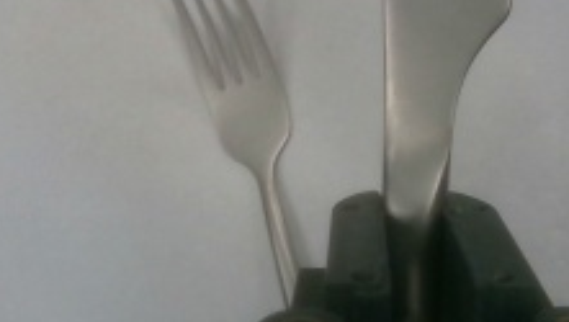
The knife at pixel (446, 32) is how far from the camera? 83 mm
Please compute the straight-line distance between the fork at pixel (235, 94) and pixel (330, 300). 119 mm
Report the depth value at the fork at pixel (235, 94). 183 mm
